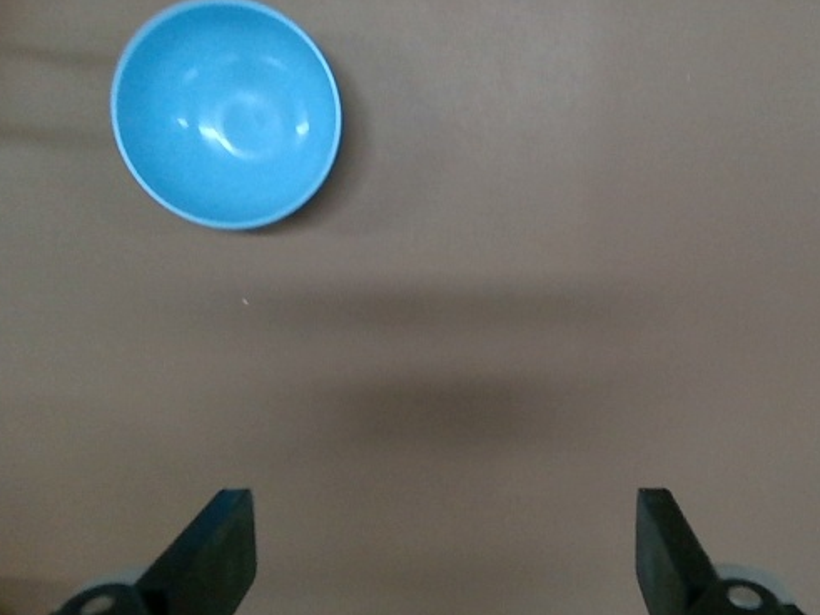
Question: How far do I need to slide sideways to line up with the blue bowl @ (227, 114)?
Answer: left: 0.16 m

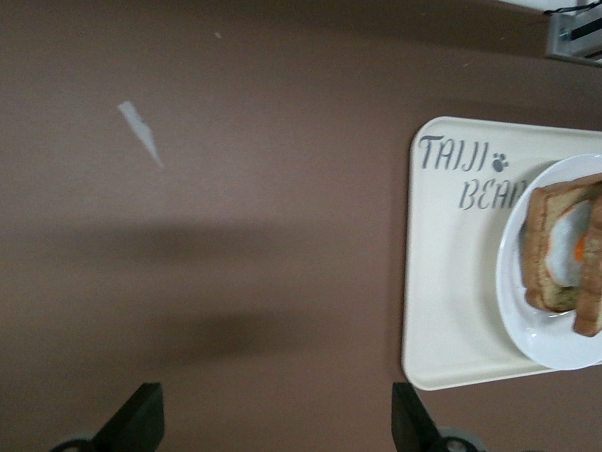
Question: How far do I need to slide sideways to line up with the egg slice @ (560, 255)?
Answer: right: 0.26 m

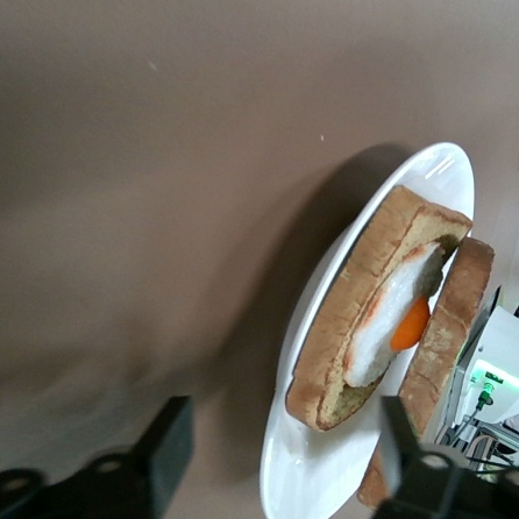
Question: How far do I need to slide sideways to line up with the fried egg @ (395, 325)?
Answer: right: 0.05 m

